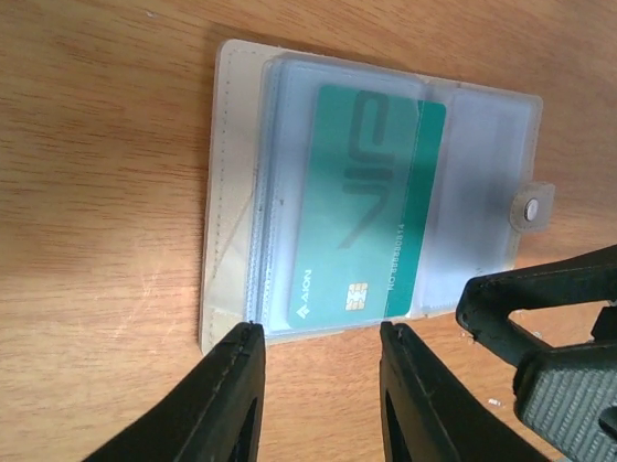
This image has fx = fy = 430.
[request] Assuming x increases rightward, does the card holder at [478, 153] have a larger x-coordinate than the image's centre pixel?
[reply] yes
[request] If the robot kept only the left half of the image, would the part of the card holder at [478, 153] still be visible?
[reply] no
